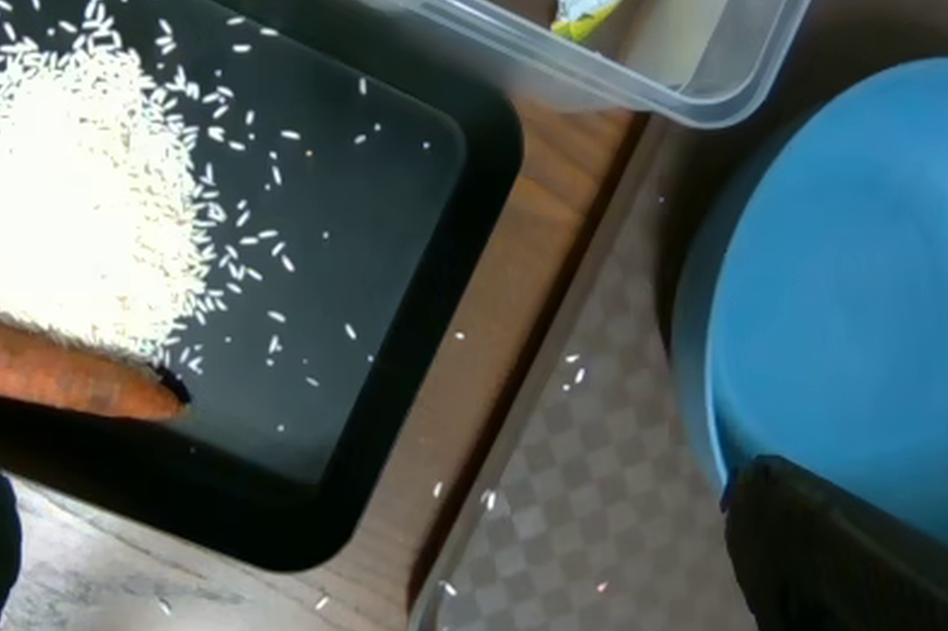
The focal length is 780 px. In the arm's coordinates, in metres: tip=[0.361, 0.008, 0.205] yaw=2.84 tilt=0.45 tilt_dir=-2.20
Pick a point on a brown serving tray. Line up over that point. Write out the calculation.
Brown serving tray: pixel (583, 564)
Where the gripper would land: (281, 296)
Gap right in the image ≈ 0.125 m
Gap up in the image ≈ -0.114 m
Image right, in the arm's axes = (cos(yaw), sin(yaw)) = (cos(2.84), sin(2.84)) = (-0.955, 0.297)
Image up, in the arm's axes = (-sin(yaw), cos(yaw)) = (-0.297, -0.955)
Move = gap right × image right + gap up × image up = 0.125 × (-0.955, 0.297) + (-0.114) × (-0.297, -0.955) = (-0.086, 0.146) m
New position = tip + move = (0.361, 0.008) + (-0.086, 0.146) = (0.275, 0.154) m
Distance to move = √((-0.086)² + 0.146²) = 0.169 m
Already lined up (within 0.02 m)? 0.169 ≥ 0.02, so no
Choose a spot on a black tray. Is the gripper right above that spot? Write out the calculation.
Black tray: pixel (256, 487)
Where the gripper would land: (281, 296)
Gap right in the image ≈ -0.009 m
Gap up in the image ≈ -0.074 m
Image right, in the arm's axes = (cos(yaw), sin(yaw)) = (cos(2.84), sin(2.84)) = (-0.955, 0.297)
Image up, in the arm's axes = (-sin(yaw), cos(yaw)) = (-0.297, -0.955)
Move = gap right × image right + gap up × image up = -0.009 × (-0.955, 0.297) + (-0.074) × (-0.297, -0.955) = (0.031, 0.068) m
New position = tip + move = (0.361, 0.008) + (0.031, 0.068) = (0.392, 0.076) m
Distance to move = √(0.031² + 0.068²) = 0.075 m
Lined up (within 0.02 m)? 0.075 ≥ 0.02, so no
